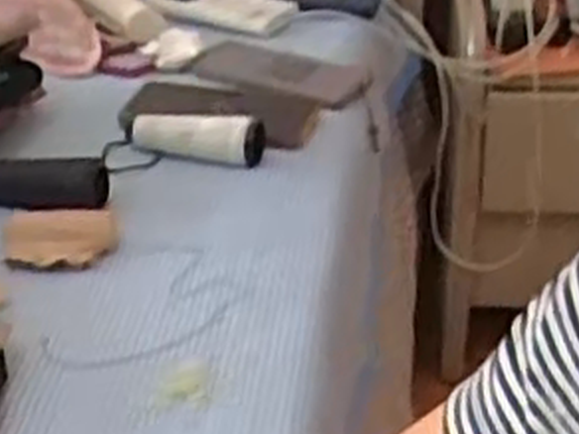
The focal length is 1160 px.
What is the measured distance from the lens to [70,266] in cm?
78.6

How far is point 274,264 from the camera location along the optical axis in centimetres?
81.9

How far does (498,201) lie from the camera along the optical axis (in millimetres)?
1394

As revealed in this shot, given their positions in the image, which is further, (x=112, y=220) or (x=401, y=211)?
(x=401, y=211)

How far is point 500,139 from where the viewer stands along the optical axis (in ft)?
4.46

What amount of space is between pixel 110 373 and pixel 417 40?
0.72 meters

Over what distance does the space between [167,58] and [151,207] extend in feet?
0.92

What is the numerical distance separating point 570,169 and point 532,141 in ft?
0.21

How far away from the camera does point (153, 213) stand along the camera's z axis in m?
0.85

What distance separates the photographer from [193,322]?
740mm

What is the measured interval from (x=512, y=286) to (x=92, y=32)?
64.7 centimetres

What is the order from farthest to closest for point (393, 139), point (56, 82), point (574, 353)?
point (393, 139)
point (56, 82)
point (574, 353)

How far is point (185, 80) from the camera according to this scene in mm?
1074

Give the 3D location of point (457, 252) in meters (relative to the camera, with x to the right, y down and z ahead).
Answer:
(0.198, 0.043, 1.411)

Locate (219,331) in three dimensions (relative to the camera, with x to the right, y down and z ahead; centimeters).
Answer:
(-4.5, 7.3, 73.2)

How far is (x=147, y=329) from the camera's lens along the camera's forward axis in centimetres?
72.7

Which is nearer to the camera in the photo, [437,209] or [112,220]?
[112,220]

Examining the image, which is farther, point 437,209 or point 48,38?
point 437,209

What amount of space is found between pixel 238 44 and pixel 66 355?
50.8 cm

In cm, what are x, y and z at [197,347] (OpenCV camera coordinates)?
(-5.7, 8.1, 71.4)

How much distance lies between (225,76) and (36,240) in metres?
0.34

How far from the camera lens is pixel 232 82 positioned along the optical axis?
106.2 cm

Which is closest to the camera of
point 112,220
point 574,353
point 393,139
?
point 574,353
